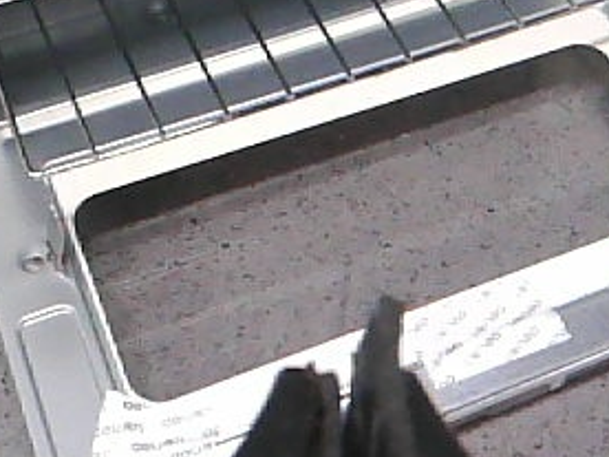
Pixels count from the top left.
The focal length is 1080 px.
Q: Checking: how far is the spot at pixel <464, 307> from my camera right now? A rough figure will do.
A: Roughly 37 cm
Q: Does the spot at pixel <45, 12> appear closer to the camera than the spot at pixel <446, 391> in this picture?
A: No
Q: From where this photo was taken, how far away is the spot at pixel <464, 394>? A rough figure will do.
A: Roughly 35 cm
